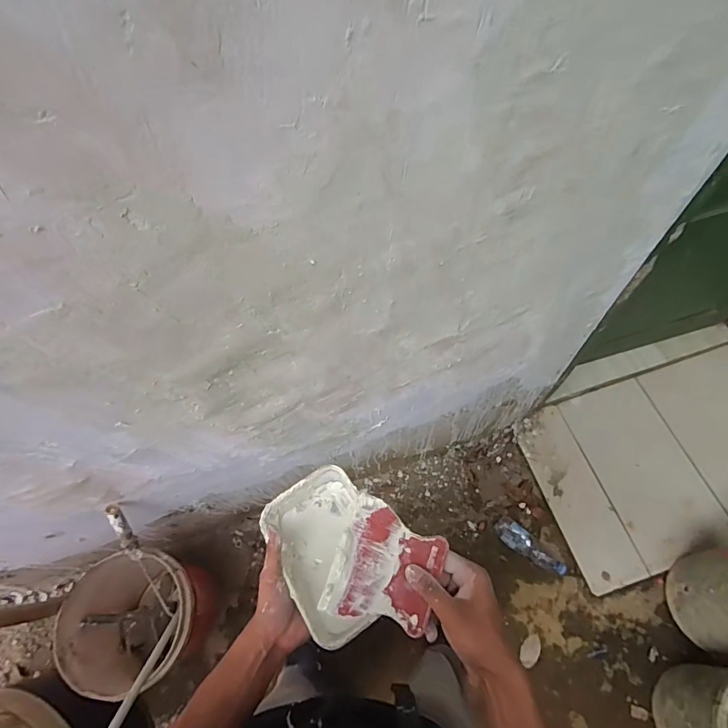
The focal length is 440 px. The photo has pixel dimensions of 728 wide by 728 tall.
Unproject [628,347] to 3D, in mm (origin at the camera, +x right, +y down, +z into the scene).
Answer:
(1036, -64, 1717)

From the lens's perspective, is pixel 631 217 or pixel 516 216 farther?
pixel 631 217

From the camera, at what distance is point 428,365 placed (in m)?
0.937

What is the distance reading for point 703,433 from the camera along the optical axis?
1663 millimetres

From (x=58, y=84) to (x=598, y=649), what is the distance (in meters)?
1.776

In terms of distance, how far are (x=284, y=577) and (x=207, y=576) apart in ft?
3.961

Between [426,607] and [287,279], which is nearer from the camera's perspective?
[426,607]

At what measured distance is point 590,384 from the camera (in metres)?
1.688

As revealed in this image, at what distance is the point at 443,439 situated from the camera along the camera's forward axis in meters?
1.496

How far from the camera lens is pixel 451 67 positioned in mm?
398

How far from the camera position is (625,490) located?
60.06 inches

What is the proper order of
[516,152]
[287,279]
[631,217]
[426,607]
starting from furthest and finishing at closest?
[631,217] > [287,279] > [516,152] > [426,607]

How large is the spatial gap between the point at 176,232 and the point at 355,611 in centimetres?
42.8

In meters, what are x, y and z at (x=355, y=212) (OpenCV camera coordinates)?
(-0.009, -0.175, 0.505)

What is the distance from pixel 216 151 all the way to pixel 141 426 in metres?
0.541

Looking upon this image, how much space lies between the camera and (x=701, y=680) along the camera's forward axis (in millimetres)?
1222

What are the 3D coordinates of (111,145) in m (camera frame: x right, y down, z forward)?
(-0.209, -0.181, 0.363)

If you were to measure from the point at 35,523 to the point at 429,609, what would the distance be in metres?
1.012

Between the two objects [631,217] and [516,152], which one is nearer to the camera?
[516,152]

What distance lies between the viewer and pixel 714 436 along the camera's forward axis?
1652 mm

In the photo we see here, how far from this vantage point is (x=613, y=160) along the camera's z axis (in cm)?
57.7

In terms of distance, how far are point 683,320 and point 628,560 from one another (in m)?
0.892

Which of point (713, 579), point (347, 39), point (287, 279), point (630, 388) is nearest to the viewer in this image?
point (347, 39)
